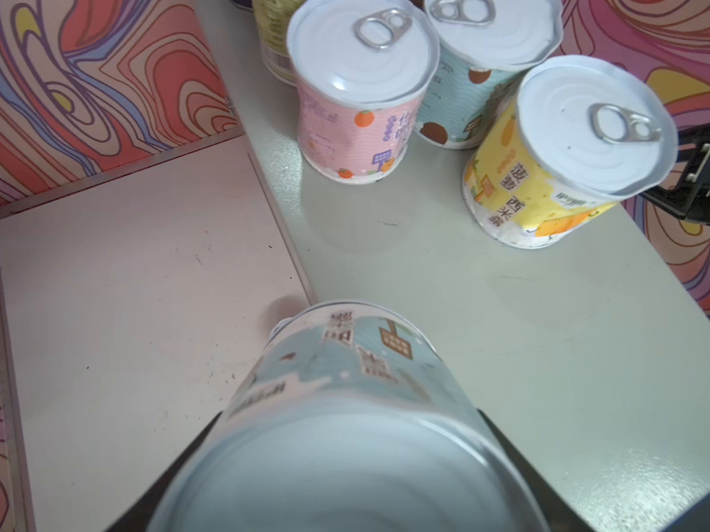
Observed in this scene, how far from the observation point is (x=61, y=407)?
17.46 inches

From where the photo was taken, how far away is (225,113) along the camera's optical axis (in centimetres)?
58.4

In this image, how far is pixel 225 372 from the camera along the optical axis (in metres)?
0.48

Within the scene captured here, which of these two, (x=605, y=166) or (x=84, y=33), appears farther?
(x=84, y=33)

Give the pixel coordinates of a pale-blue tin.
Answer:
[345,391]

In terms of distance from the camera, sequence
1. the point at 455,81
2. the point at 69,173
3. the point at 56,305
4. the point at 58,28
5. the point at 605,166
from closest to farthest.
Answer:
the point at 605,166 < the point at 455,81 < the point at 58,28 < the point at 56,305 < the point at 69,173

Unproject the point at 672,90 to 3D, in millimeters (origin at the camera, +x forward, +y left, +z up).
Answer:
(539, -559, 290)

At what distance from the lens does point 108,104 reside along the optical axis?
47.7cm

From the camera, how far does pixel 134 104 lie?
0.49 metres

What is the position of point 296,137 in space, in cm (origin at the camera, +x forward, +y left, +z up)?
(19.9, 4.0, 8.1)

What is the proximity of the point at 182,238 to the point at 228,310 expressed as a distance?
0.15 meters

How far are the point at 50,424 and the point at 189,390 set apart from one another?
0.668 ft

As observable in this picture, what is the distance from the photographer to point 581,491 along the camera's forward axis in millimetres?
156

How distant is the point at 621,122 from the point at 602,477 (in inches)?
6.54

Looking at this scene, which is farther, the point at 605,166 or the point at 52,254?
the point at 52,254

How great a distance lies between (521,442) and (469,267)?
9.0cm

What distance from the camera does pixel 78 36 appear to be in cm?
39.0

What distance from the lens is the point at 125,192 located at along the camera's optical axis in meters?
0.55
